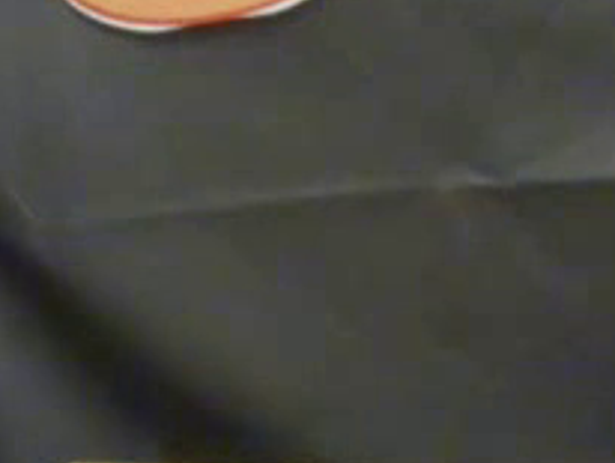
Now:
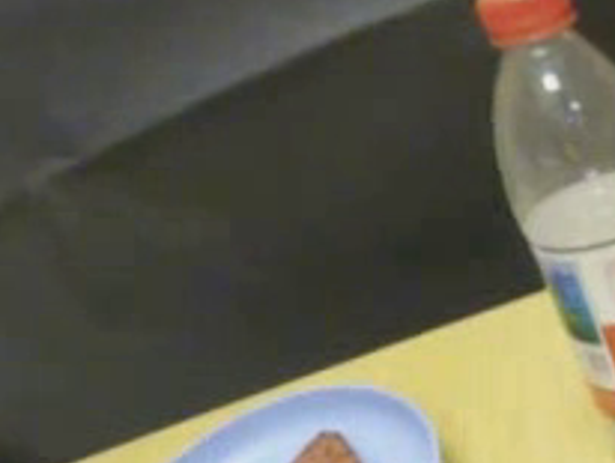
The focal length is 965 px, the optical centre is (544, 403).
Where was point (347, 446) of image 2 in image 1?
out of view
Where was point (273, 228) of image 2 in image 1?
out of view
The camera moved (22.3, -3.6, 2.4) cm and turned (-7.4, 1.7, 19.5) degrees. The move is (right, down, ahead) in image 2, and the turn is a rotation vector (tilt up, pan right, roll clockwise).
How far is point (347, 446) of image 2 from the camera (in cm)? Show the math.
In image 1: out of view, so can't triangulate
Estimated depth ~ 49.9 cm
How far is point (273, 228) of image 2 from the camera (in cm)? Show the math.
In image 1: out of view, so can't triangulate
Estimated depth ~ 68.2 cm
